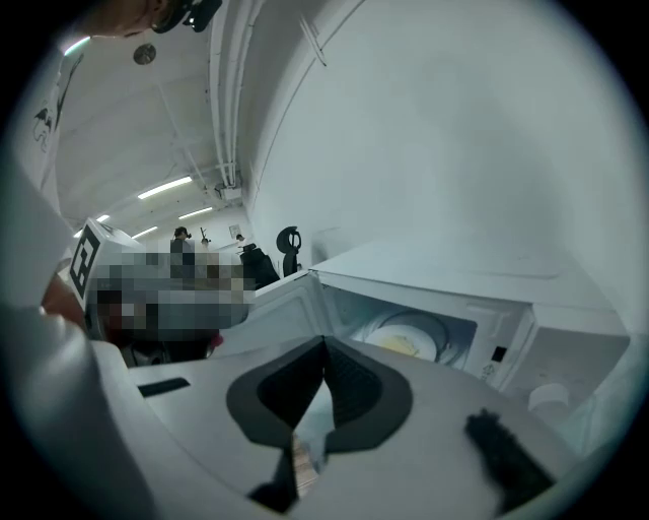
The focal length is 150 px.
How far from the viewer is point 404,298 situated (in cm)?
17.1

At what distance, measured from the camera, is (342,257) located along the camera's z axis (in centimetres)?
36.3

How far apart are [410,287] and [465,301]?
0.198 ft

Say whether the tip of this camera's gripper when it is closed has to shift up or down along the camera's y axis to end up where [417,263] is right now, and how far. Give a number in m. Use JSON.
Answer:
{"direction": "up", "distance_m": 0.046}

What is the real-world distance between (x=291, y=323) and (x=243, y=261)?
1.84 meters

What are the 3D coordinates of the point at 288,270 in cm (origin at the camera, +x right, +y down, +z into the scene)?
(-22.9, 7.0, 92.0)

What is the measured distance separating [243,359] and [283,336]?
0.26 m

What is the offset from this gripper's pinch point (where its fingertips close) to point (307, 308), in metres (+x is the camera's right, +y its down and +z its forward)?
(-0.032, 0.053, 0.214)

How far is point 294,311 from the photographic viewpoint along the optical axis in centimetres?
30.2

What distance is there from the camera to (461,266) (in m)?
0.16

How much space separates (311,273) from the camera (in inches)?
12.74

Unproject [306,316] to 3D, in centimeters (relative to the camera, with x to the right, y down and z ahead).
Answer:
(-4.2, 12.4, 32.0)

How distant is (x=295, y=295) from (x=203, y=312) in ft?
0.67

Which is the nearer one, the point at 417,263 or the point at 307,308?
the point at 417,263

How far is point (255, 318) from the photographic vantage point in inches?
10.02

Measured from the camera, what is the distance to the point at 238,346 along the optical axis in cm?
23.7

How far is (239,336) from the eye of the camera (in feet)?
0.78

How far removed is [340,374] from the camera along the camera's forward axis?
0.266ft

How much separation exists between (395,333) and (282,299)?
0.867ft

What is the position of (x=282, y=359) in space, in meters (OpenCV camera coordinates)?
(-0.023, 0.054, 0.072)

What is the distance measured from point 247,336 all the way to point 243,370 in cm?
23.8
